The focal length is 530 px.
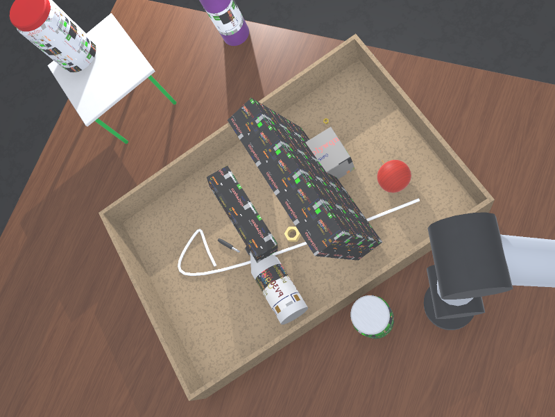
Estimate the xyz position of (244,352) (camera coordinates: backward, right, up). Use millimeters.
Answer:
(-962, -60, -260)

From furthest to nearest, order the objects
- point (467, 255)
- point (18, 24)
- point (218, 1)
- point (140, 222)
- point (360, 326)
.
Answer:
1. point (140, 222)
2. point (218, 1)
3. point (18, 24)
4. point (360, 326)
5. point (467, 255)

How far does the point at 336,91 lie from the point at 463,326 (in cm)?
50.1

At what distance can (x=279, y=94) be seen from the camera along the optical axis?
40.05 inches

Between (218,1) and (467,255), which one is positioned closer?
(467,255)

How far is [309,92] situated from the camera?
1068 mm

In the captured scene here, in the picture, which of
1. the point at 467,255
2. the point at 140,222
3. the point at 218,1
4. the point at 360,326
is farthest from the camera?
the point at 140,222

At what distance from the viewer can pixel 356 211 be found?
3.070 ft

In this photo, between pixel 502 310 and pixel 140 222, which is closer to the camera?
pixel 502 310

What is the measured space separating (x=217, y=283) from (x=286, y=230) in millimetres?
167

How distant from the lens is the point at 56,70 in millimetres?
1077

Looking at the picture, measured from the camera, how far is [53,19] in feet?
3.074

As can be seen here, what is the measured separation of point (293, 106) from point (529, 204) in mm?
473

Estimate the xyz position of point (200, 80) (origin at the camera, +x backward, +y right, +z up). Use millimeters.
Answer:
(-1152, -166, 277)

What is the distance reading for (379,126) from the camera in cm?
101.4

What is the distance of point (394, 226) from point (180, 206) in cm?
42.5

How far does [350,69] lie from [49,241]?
726mm

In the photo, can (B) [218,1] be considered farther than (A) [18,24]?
Yes

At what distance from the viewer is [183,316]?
3.319 ft

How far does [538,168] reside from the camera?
0.920 meters

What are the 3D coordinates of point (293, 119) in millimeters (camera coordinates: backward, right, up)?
(-1065, 33, 178)

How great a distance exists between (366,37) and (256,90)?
1100 mm

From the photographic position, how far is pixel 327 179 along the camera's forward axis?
919mm
